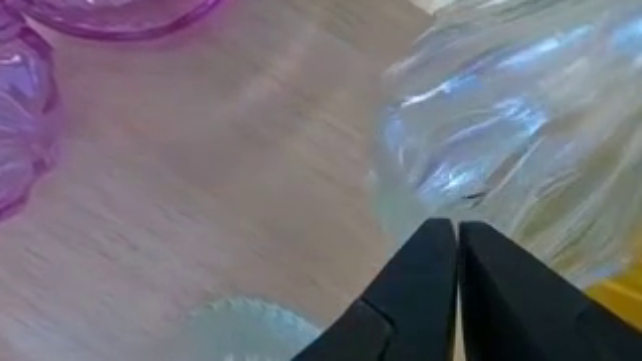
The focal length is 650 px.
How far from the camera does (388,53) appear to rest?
6.75 inches

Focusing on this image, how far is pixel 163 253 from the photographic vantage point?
17.1 centimetres

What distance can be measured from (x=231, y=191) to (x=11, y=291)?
0.186 ft

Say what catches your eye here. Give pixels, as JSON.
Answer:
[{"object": "clear vase", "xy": [540, 139]}]

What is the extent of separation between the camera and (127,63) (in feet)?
0.548

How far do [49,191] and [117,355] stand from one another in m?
0.044

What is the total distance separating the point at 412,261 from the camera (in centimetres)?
8.6

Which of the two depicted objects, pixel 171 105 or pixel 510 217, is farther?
pixel 171 105

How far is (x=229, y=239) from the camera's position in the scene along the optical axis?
0.563 ft

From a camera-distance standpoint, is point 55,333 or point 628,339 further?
point 55,333

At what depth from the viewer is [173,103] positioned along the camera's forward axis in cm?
16.9

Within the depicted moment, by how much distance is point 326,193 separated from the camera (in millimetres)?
173

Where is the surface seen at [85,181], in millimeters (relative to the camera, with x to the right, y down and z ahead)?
(-57, 0, 168)

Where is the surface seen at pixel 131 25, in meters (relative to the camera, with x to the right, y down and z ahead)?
(-0.041, -0.034, 0.146)

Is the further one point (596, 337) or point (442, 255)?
point (442, 255)

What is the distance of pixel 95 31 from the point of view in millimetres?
149

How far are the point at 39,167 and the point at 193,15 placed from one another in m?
0.049

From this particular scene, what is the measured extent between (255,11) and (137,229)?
6.3 cm
